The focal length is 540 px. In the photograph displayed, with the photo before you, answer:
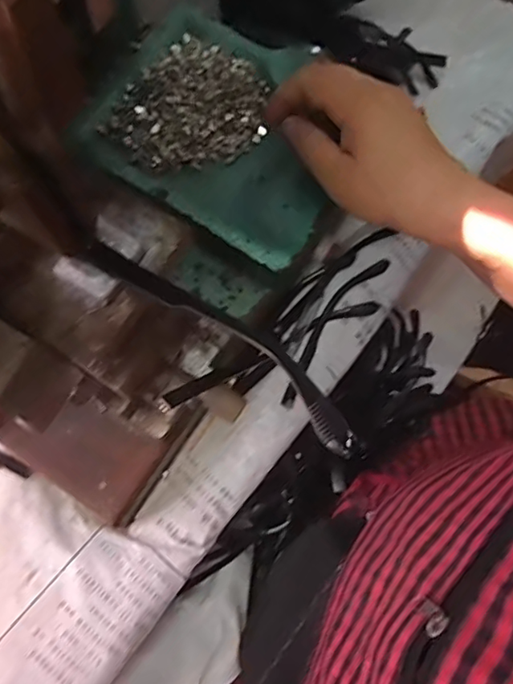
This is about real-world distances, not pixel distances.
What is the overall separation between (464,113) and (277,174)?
27.8 cm

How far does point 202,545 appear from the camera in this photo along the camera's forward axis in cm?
39.9

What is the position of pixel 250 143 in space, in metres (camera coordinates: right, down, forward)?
(-0.006, -0.157, 0.428)

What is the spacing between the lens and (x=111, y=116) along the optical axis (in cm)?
41.2

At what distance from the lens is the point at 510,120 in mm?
531

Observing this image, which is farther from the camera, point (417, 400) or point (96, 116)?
point (417, 400)

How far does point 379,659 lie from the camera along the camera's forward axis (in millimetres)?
269

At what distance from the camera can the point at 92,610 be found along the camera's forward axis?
0.370 m

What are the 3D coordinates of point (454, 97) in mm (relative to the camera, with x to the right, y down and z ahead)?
(208, -257, 580)

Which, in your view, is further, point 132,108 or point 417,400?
point 417,400

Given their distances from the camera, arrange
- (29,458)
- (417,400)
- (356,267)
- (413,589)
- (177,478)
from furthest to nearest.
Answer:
1. (417,400)
2. (356,267)
3. (177,478)
4. (29,458)
5. (413,589)

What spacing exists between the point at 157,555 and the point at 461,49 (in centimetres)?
59.0

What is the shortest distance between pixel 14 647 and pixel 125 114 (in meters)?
0.387

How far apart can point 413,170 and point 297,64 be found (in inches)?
6.78

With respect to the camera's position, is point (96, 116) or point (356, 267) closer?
point (96, 116)

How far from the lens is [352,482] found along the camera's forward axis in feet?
1.547

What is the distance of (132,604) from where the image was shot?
377mm

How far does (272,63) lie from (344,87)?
13.3 cm

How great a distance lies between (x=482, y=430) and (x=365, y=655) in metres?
0.280

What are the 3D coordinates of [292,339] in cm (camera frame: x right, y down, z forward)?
(2.8, -0.2, 43.6)

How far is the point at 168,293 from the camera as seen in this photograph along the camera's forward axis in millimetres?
225

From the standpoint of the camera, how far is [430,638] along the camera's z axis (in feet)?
0.805

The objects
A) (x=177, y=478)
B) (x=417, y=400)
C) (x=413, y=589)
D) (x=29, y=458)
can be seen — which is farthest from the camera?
(x=417, y=400)
